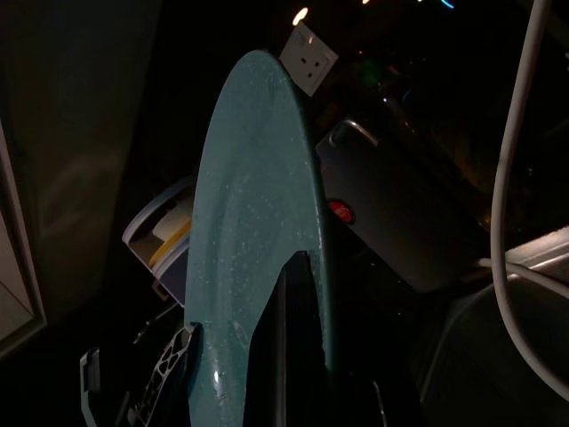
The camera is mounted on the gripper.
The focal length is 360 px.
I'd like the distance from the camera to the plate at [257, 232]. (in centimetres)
16.7
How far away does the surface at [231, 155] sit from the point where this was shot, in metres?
0.192
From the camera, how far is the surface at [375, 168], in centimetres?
42.3
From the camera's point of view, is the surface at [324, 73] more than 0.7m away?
No.
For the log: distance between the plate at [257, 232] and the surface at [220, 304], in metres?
0.060
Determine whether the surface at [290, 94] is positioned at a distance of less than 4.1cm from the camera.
No.
